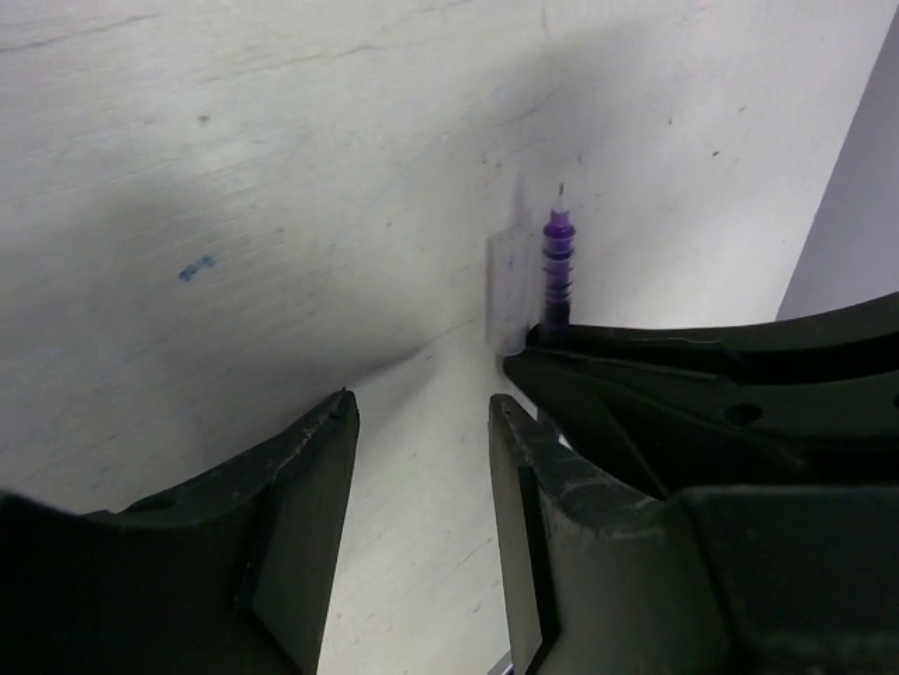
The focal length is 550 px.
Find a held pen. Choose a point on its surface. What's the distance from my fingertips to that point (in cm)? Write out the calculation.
Where the fingertips would meet: pixel (418, 405), depth ≈ 14.9 cm
Held pen: pixel (555, 267), depth ≈ 16.1 cm
Ahead = object depth − fingertip depth = 16.1 − 14.9 = 1.2 cm
Right of the fingertips ≈ 3.9 cm
Down from the fingertips ≈ -3.9 cm
Total distance = √(ahead² + right² + down²) = √(1.2² + 3.9² + (-3.9)²) = 5.6 cm
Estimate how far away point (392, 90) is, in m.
0.117
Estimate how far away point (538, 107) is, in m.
0.150
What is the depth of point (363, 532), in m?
0.186
